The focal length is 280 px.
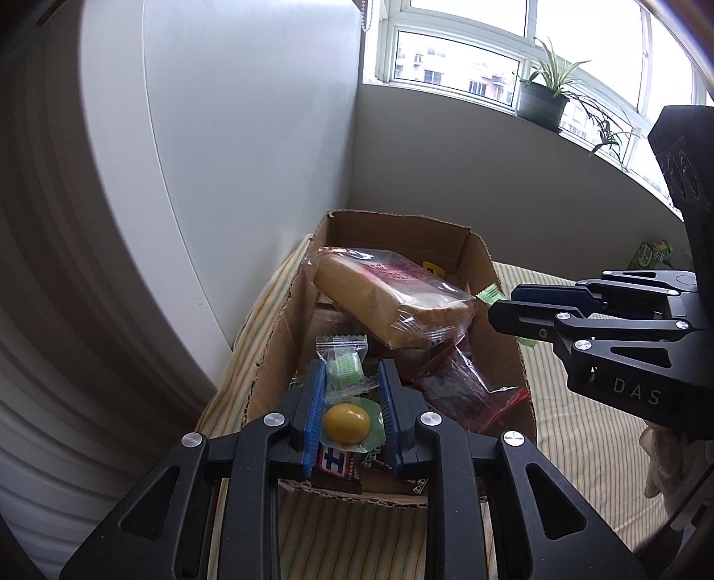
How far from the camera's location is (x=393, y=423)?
7.7 centimetres

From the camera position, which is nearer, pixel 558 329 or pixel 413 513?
pixel 558 329

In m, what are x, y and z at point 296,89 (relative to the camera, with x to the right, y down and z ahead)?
(-0.059, -0.224, 0.231)

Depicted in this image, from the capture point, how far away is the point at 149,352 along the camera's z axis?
0.164m

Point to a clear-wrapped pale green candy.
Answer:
(344,368)

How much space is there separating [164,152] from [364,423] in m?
0.187

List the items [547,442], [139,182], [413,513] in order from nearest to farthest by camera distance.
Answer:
[139,182], [413,513], [547,442]

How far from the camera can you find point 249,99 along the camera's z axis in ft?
0.514

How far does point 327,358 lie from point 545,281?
34.8 cm

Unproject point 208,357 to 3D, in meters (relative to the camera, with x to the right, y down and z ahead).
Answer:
(-0.098, 0.042, 0.167)

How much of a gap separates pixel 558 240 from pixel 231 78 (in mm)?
930

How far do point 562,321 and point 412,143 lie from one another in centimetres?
65.2

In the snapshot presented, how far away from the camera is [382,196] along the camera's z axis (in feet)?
2.377

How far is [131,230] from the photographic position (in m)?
0.086

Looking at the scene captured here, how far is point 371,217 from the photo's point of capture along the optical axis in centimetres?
28.4

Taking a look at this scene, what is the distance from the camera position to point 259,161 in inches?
8.09

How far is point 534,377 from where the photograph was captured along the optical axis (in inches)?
8.56

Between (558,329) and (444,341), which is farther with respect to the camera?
(444,341)
